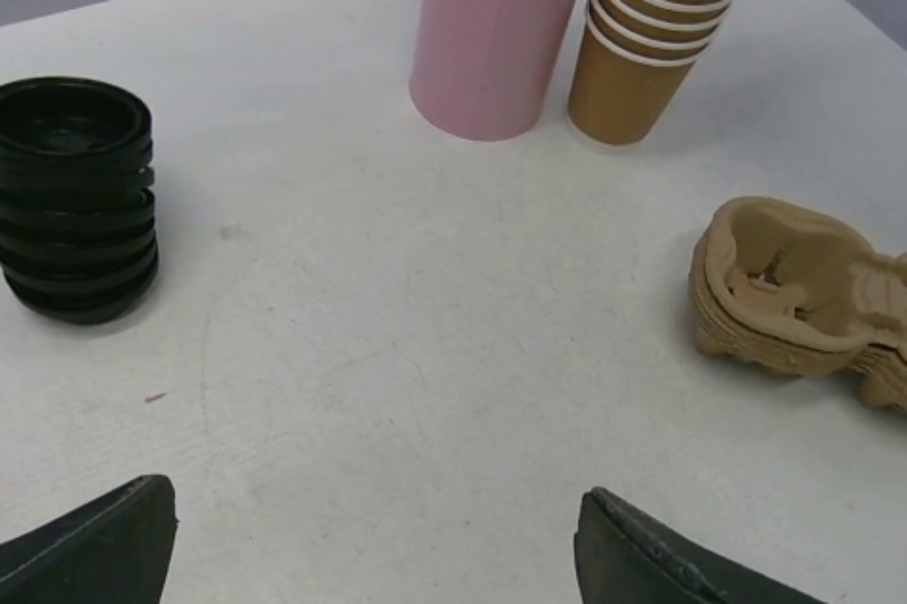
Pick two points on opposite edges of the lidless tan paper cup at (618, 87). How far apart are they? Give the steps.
Physical size ≈ 7.0 cm
Edges: (574, 72), (665, 105)
Size in the image = √((665 - 574)² + (105 - 72)²) = 97 px
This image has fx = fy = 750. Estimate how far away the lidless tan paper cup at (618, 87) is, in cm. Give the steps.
Distance = focal length · physical size / size in the image = 750 · 7.0 / 97 = 54.1 cm
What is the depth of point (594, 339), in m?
0.483
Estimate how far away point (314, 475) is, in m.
0.422
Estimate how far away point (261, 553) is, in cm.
39.9
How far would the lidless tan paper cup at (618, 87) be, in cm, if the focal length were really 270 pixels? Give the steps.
Distance = focal length · physical size / size in the image = 270 · 7.0 / 97 = 19.5 cm
